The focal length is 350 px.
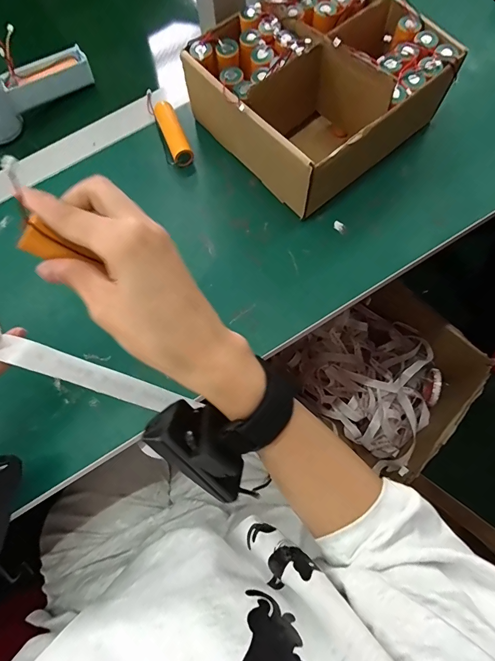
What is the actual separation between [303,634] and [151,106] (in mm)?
502

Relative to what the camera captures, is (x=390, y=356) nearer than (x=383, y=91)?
No

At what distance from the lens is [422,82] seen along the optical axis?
1.064 feet

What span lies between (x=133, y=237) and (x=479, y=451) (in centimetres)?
114.2

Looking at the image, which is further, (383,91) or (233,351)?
(383,91)

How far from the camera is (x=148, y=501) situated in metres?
0.443

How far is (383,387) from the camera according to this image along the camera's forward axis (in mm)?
757

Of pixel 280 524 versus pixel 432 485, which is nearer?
pixel 280 524

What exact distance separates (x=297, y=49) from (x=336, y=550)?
409mm

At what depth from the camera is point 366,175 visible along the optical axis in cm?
38.4

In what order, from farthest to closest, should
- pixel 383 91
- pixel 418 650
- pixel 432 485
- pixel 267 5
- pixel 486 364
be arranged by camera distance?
pixel 432 485
pixel 486 364
pixel 267 5
pixel 383 91
pixel 418 650

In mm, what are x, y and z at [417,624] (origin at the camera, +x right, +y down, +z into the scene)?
(83, 144, 168)

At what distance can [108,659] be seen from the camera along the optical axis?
0.191 metres

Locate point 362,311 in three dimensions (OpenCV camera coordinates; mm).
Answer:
(283, -45, 877)

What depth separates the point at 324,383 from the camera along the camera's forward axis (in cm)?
77.0

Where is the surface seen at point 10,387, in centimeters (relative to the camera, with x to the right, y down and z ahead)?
(-21.9, 5.3, 32.2)

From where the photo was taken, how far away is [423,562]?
0.694 feet

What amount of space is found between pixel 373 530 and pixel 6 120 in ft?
1.772

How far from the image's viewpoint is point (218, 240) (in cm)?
36.3

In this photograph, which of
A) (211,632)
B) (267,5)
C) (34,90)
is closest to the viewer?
(211,632)

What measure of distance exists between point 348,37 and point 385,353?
664 millimetres

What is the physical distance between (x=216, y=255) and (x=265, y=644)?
301mm

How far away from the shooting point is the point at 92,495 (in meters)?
0.436
